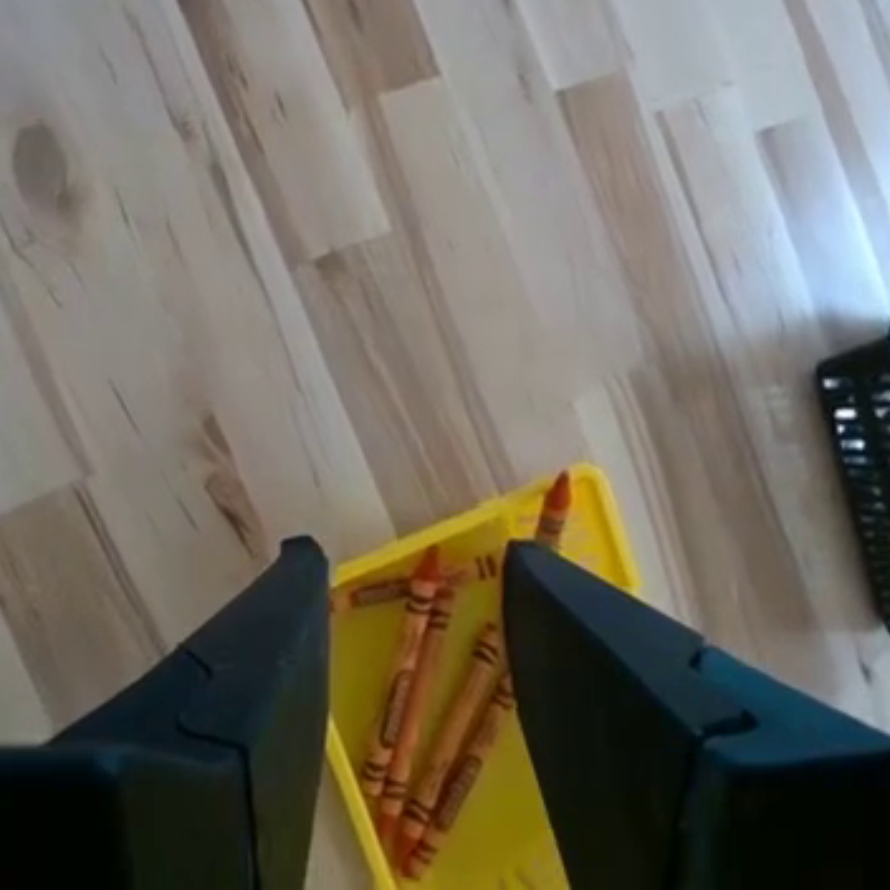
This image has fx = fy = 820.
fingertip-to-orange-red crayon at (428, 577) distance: 175 mm
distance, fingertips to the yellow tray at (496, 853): 242 mm
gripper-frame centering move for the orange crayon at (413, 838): 11 mm to the right and 179 mm down
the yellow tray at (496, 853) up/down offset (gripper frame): 197 mm down
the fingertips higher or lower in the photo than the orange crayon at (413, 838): higher
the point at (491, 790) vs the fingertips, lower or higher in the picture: lower
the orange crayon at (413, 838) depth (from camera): 288 mm
